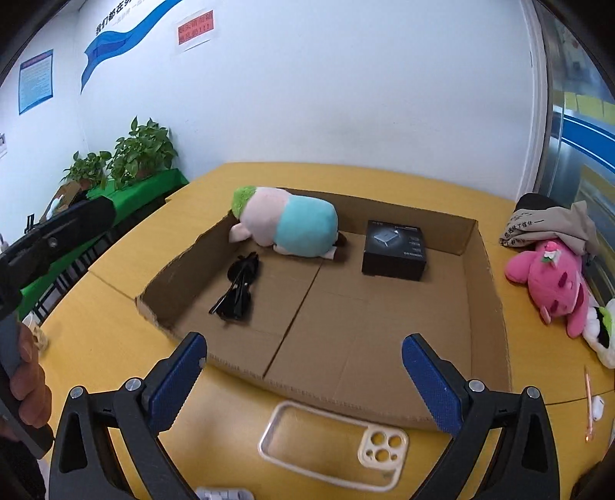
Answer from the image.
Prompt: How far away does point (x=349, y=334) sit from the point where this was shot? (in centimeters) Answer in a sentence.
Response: The distance between the lens and point (x=349, y=334) is 29.9 cm.

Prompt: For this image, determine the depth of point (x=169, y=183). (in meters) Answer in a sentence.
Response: The camera is separated from point (x=169, y=183) by 1.037 m.

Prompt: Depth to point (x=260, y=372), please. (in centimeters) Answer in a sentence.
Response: From the lens, point (x=260, y=372) is about 26.4 cm away.

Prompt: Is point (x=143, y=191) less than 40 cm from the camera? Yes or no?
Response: No.

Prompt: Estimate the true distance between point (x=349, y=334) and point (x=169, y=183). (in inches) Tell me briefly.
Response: Straight-line distance, point (x=349, y=334) to point (x=169, y=183): 46.6 in.

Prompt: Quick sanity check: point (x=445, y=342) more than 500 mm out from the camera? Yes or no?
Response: No.

